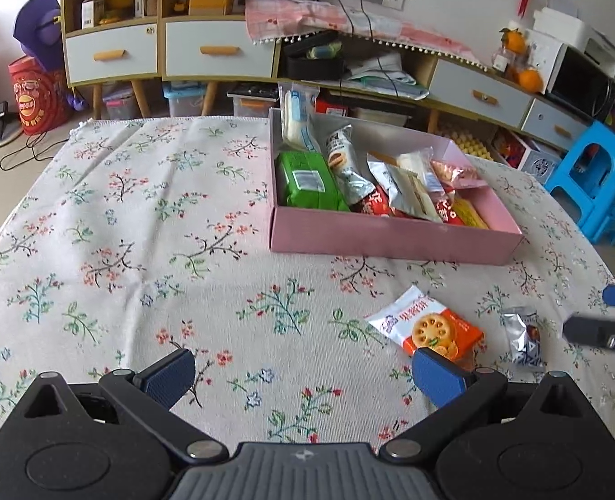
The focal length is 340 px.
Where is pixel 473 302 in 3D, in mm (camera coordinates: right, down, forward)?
(148, 44, 272)

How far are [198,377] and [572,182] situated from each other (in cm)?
153.1

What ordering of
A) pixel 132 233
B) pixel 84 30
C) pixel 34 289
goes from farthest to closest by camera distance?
pixel 84 30
pixel 132 233
pixel 34 289

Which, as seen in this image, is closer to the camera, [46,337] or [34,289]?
[46,337]

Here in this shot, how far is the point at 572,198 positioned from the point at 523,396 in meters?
1.48

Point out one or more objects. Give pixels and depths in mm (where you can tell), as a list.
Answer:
- blue stool (600, 182)
- pink box (392, 239): 273 mm
- floral cloth (148, 246): 256 mm

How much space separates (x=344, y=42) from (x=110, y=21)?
2.687 ft

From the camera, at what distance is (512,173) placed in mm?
503

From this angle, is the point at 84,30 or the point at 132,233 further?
the point at 84,30

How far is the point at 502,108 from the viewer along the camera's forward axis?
108.6 centimetres

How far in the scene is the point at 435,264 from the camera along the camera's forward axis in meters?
0.30

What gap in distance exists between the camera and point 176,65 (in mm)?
930

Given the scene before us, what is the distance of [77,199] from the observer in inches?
11.05

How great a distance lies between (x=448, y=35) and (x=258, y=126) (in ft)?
3.96

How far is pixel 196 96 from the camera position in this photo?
1063 millimetres

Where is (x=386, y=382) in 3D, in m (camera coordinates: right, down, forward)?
(0.052, 0.086, 0.203)

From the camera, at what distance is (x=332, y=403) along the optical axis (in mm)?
189

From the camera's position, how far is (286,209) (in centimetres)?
24.1
